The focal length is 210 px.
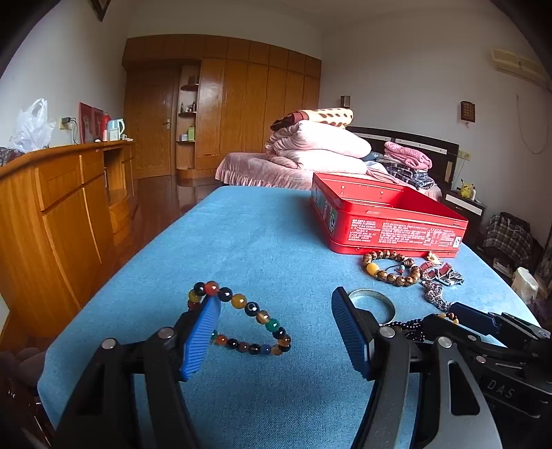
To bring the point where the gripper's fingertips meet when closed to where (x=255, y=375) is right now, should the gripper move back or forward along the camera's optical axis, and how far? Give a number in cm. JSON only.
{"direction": "back", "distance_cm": 1.9}

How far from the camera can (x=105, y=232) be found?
936mm

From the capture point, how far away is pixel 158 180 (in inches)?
120.69

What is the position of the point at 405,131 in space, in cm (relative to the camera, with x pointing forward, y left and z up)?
(220.0, -172.5, 138.5)

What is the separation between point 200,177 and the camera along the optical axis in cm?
318.3

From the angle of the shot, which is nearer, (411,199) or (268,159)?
(411,199)

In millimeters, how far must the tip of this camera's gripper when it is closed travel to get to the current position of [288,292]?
62

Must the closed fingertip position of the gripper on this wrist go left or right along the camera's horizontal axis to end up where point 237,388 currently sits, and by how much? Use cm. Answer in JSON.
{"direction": "left", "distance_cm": 2.3}

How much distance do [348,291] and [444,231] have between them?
0.197 metres

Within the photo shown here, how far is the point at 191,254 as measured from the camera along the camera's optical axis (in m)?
0.232

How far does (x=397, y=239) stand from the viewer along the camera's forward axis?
24.9 centimetres

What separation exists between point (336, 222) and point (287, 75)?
3986 mm

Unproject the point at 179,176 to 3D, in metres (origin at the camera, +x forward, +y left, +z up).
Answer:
(3.193, 1.622, 0.990)

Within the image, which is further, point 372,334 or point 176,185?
point 176,185

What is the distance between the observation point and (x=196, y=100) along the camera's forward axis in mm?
2742

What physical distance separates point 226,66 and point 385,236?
366.8 cm

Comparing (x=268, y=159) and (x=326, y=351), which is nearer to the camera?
(x=326, y=351)

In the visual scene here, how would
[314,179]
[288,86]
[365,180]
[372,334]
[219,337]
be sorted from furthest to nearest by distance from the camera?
[288,86] > [365,180] > [314,179] > [219,337] > [372,334]

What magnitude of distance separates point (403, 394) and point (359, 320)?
43mm

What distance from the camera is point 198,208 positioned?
1.216 ft

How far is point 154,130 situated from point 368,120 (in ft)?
11.587

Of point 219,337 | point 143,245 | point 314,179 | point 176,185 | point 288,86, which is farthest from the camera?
point 288,86

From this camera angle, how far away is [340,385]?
0.343 feet

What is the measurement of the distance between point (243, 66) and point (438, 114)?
9.813ft

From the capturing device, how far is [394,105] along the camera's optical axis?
2216 millimetres

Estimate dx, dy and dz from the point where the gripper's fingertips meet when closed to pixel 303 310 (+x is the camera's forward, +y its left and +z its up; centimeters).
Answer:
(3.9, -2.3, -2.8)

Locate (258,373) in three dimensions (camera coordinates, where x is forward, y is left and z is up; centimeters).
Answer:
(11.3, 1.1, -8.7)
